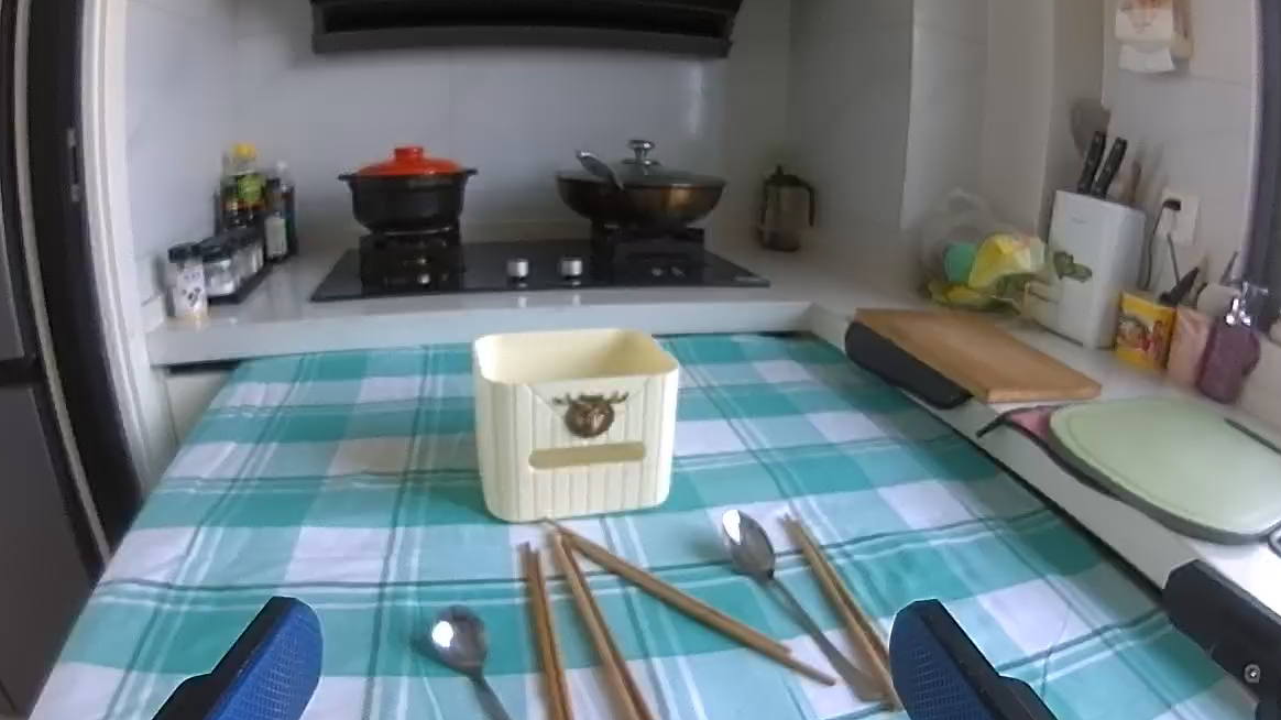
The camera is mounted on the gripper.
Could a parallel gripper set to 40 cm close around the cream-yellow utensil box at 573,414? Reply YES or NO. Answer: YES.
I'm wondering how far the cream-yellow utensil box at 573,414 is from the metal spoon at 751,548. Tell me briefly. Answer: Roughly 17.3 cm.
